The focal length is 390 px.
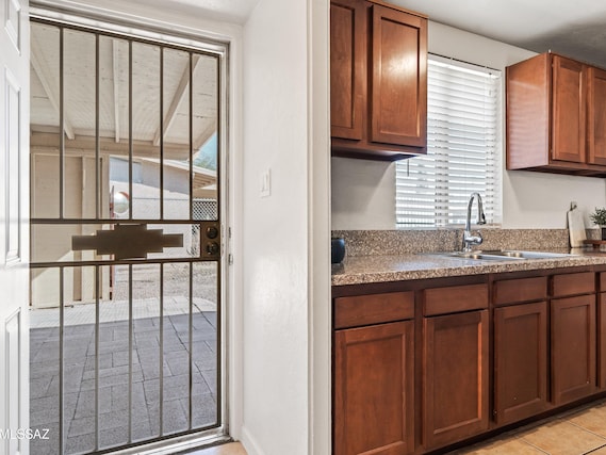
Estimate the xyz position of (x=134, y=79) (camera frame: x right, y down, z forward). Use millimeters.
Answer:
(-860, -757, 1980)

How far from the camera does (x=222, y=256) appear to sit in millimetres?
2148

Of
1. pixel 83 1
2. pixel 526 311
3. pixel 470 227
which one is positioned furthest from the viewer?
pixel 470 227

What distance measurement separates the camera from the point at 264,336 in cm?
183

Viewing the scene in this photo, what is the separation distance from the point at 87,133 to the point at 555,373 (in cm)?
277

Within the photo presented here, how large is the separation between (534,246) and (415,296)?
182cm

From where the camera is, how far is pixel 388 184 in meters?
2.47

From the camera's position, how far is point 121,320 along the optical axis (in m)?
2.02

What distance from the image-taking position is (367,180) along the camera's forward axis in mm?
2411

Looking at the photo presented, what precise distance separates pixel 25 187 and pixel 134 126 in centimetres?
69

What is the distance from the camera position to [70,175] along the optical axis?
185 centimetres

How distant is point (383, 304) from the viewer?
164cm

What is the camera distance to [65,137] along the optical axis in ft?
6.06

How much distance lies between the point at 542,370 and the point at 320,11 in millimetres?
2112

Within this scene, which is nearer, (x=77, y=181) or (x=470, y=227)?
(x=77, y=181)

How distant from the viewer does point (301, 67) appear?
1453 millimetres

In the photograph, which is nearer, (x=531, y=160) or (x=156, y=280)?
(x=156, y=280)

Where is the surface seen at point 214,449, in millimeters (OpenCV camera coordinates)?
(-454, 1137, 1995)

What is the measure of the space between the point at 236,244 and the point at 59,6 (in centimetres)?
137

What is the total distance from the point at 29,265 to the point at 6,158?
1.94 ft

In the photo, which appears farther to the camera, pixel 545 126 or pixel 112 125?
pixel 545 126

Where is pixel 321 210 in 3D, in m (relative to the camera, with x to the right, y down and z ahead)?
(0.07, -0.06, 1.44)

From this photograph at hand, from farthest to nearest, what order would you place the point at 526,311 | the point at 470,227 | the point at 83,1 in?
the point at 470,227 > the point at 526,311 > the point at 83,1
